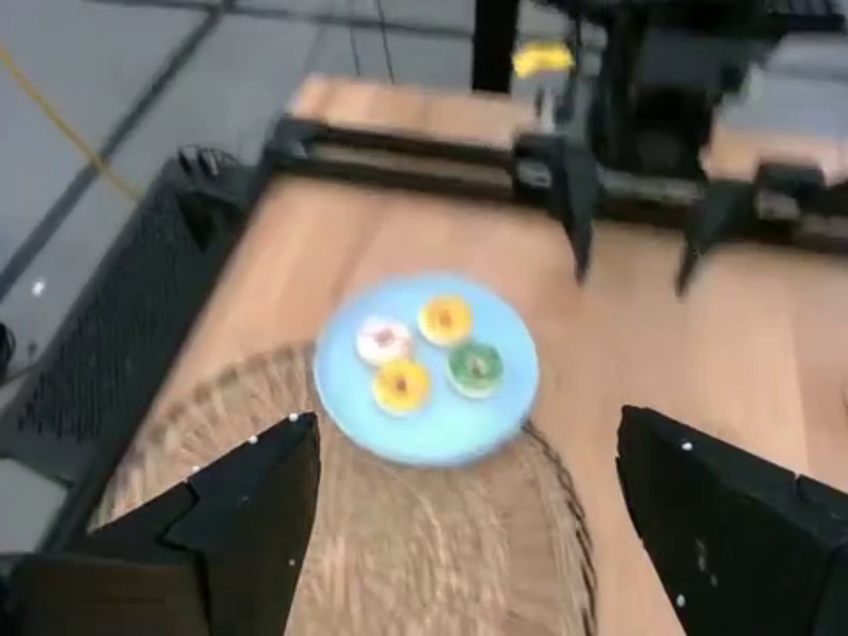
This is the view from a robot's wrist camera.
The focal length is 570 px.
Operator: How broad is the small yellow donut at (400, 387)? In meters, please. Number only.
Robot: 0.045
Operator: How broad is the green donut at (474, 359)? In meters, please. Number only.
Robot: 0.043
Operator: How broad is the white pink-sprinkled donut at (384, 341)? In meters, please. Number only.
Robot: 0.048
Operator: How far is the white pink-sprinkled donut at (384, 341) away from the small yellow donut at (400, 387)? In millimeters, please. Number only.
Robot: 46
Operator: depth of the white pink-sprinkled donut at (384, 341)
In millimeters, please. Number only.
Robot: 482
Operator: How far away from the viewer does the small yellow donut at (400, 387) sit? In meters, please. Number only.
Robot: 0.457
